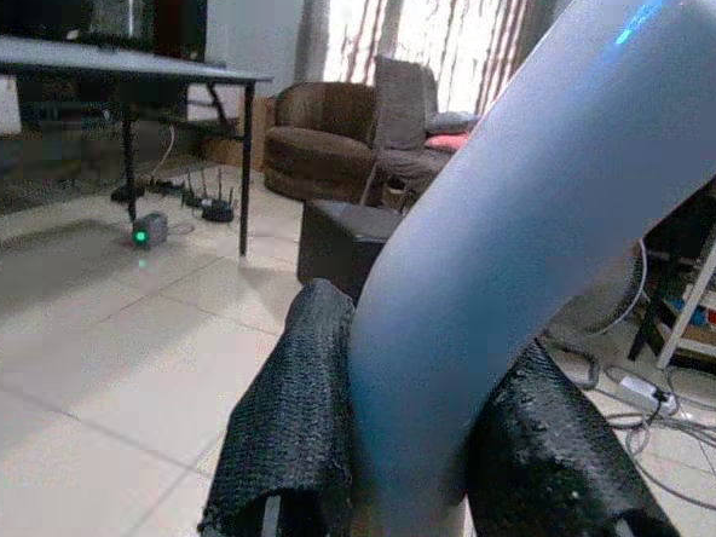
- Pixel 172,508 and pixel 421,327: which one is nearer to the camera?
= pixel 421,327
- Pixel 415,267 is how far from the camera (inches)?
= 2.6
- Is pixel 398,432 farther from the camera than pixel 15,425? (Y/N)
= N
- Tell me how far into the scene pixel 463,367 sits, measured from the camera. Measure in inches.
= 2.4
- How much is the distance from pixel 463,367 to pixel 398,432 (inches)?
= 0.5
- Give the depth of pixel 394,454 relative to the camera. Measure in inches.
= 2.7
